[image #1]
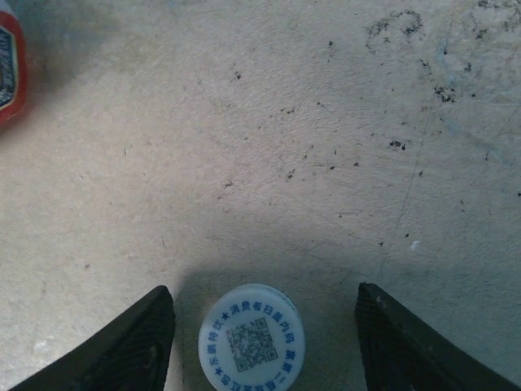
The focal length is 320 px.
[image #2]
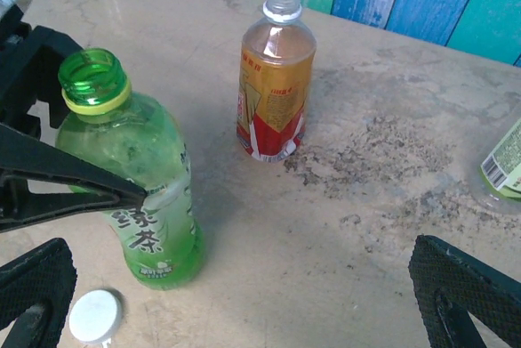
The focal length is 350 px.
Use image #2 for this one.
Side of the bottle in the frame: left.
